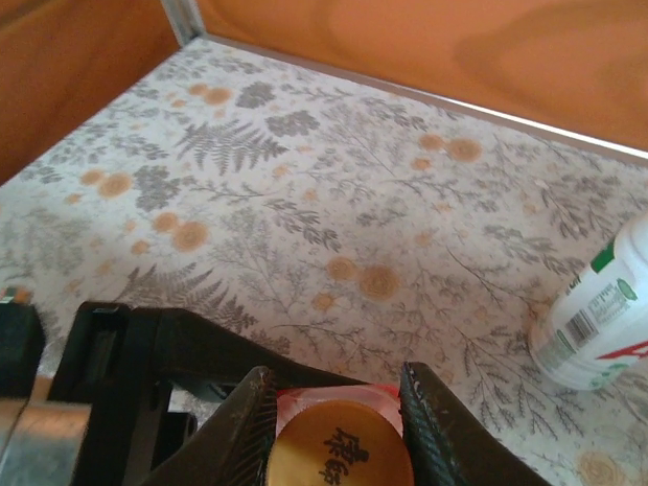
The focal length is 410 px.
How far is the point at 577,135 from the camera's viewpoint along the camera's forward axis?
47.7 centimetres

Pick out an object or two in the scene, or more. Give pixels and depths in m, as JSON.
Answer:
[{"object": "orange cap", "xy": [343, 457], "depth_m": 0.079}]

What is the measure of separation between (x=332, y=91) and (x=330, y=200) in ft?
0.654

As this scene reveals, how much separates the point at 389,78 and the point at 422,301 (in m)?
0.368

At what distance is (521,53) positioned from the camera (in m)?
0.469

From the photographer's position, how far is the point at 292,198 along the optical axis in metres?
0.467

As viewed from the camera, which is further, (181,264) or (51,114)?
(51,114)

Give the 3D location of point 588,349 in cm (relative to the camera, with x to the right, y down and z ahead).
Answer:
(17.1, 6.9, 25.7)

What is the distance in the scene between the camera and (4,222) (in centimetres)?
50.2

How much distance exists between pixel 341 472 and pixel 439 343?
290mm

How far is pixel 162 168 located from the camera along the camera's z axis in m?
0.522

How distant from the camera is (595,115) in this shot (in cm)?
46.9

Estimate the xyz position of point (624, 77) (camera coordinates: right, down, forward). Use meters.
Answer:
(0.319, -0.175, 0.426)

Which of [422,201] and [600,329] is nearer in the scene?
[600,329]

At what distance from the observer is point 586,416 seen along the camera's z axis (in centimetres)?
30.2

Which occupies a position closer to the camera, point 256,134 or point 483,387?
point 483,387

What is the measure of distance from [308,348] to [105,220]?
300 millimetres

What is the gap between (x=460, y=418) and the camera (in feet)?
0.212
